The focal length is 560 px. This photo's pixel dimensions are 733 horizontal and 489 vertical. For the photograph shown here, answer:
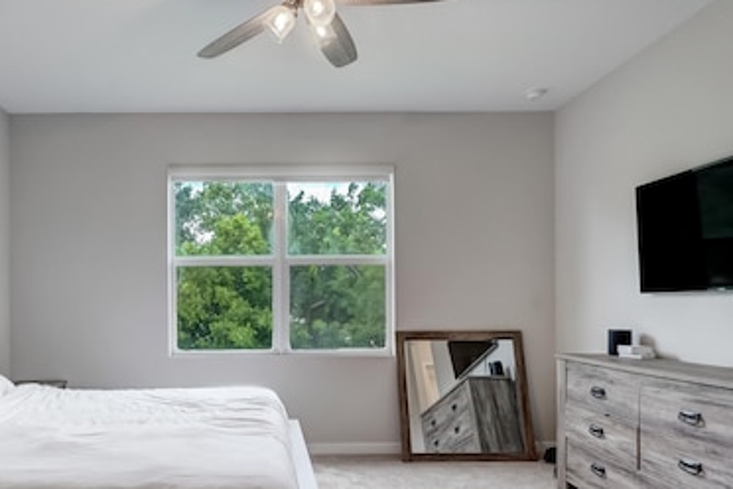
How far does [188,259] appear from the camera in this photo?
4.14m

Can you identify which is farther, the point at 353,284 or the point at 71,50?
the point at 353,284

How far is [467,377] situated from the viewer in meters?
4.31

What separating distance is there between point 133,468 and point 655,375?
93.2 inches

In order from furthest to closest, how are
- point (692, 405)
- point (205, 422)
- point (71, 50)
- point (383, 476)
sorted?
point (383, 476) > point (71, 50) > point (692, 405) > point (205, 422)

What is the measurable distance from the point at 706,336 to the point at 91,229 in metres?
3.89

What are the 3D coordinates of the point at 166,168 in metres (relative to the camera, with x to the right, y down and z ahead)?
(-1.52, -0.57, 4.10)

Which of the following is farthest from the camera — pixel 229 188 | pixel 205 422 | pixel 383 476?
pixel 229 188

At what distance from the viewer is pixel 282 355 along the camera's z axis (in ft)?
13.6

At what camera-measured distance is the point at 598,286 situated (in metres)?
4.10

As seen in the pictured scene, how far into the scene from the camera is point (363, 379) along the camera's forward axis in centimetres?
420

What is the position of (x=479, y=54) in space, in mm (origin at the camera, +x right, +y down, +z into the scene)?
(611, -1074, 3561)

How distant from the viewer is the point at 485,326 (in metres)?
4.43

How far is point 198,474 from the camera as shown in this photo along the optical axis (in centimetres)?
146

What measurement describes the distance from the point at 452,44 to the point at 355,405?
98.1 inches

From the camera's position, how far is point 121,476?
55.4 inches

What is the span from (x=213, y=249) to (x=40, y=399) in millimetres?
1884

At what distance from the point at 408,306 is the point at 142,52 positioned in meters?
2.54

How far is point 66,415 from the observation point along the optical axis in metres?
2.23

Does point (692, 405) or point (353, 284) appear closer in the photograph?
point (692, 405)

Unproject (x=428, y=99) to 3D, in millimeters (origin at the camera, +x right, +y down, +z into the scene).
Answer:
(396, -1004, 4273)

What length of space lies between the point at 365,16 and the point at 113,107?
2056 millimetres

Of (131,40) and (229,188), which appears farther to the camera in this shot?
(229,188)
